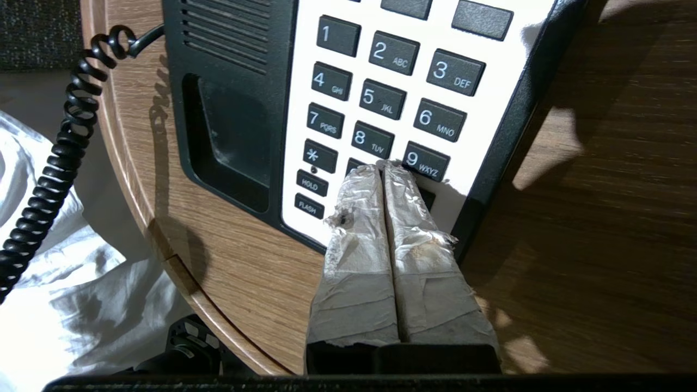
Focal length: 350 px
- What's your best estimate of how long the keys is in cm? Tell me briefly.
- 1.4 cm end to end.
